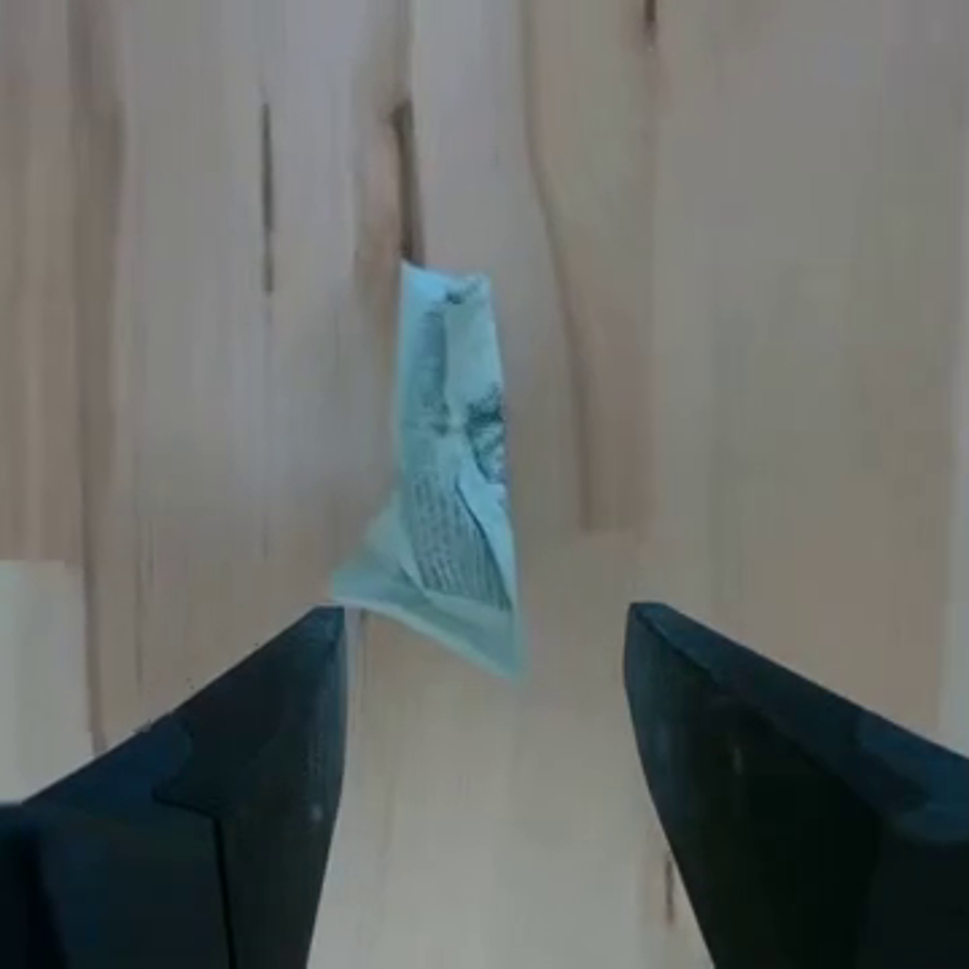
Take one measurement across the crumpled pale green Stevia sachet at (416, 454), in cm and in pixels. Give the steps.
Real size ≈ 5.2 cm
Opposite edges: (404, 265), (428, 635)
Size in pixels = sqrt((428 - 404)^2 + (635 - 265)^2) = 371 px
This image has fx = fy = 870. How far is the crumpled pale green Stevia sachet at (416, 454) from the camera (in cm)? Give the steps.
Depth = focal length * real size / size in pixels = 870 * 5.2 / 371 = 12.2 cm
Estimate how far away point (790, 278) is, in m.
0.124
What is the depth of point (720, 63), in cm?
12.3
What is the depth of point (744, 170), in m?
0.124
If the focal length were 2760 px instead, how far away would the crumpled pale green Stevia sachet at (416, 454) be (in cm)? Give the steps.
Depth = focal length * real size / size in pixels = 2760 * 5.2 / 371 = 38.7 cm
